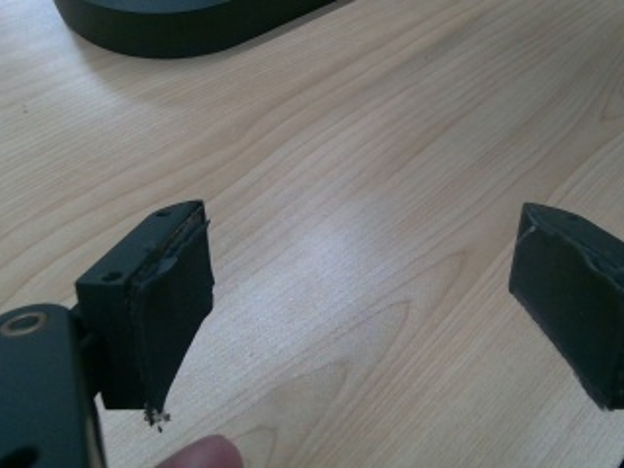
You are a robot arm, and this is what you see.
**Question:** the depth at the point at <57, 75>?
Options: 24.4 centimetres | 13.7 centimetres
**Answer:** 24.4 centimetres

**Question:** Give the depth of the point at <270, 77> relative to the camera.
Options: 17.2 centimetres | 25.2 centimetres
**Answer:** 25.2 centimetres

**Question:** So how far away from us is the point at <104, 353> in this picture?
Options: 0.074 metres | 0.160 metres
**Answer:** 0.074 metres

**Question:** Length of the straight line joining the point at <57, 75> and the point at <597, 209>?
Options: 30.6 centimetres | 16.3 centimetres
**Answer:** 30.6 centimetres

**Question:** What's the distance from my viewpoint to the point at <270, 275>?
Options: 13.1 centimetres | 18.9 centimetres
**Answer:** 18.9 centimetres

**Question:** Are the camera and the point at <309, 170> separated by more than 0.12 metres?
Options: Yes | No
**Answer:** Yes

